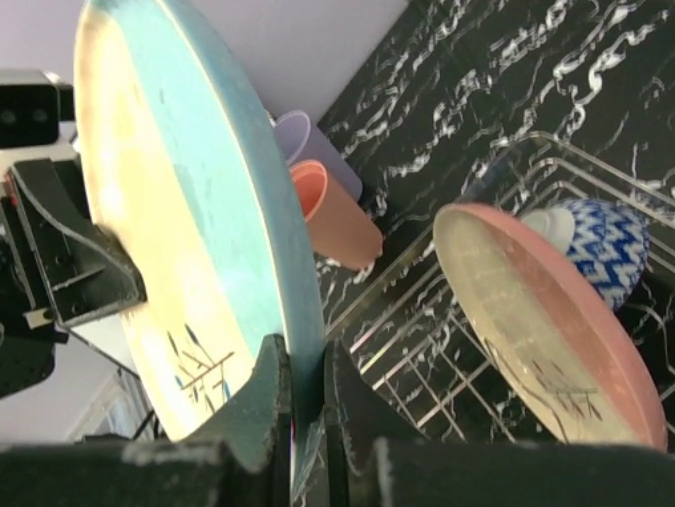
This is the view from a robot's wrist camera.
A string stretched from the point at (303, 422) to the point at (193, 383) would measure 0.134 metres.
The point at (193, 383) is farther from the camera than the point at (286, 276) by 0.120 metres.
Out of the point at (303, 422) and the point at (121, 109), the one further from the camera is the point at (121, 109).
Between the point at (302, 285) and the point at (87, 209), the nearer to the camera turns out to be the point at (302, 285).
